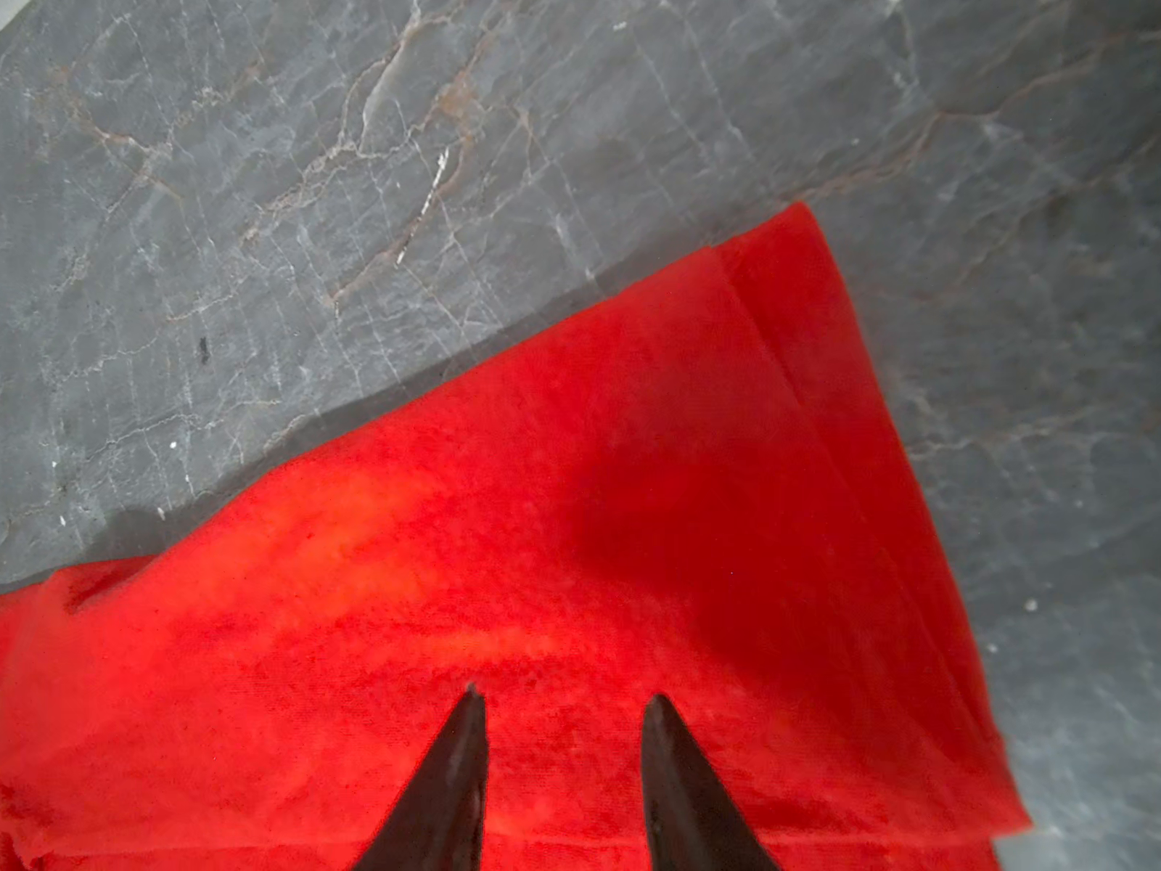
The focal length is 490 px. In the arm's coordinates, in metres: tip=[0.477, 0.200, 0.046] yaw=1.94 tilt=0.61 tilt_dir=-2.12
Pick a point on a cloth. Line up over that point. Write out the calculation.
Cloth: pixel (641, 512)
Where the gripper would land: (607, 654)
Gap right in the picture ≈ 0.009 m
Gap up in the picture ≈ 0.033 m
Picture right, in the arm's axes = (cos(yaw), sin(yaw)) = (cos(1.94), sin(1.94)) = (-0.361, 0.933)
Picture up, in the arm's axes = (-sin(yaw), cos(yaw)) = (-0.933, -0.361)
Move = gap right · picture right + gap up · picture up = 0.009 · (-0.361, 0.933) + 0.033 · (-0.933, -0.361) = (-0.034, -0.004) m
Goal = tip + move = (0.477, 0.200) + (-0.034, -0.004) = (0.443, 0.196) m
Length of the move = √((-0.034)² + (-0.004)²) = 0.034 m
Lined up before moving (within 0.02 m)? 0.034 ≥ 0.02, so no
